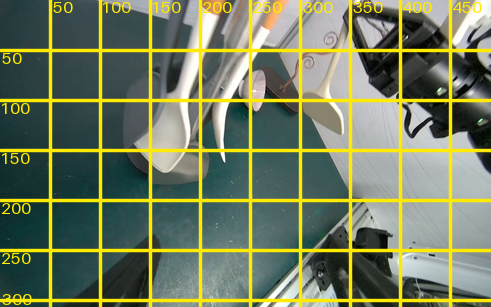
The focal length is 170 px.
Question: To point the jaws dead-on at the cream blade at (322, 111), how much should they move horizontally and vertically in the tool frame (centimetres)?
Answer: 13.8 centimeters to the right, 0.8 centimeters up

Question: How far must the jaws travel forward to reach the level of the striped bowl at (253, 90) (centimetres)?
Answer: 43.7 centimeters

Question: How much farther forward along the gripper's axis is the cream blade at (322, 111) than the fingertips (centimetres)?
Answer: 22.8 centimeters

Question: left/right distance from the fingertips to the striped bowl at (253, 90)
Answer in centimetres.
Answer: 3.0 centimeters to the right

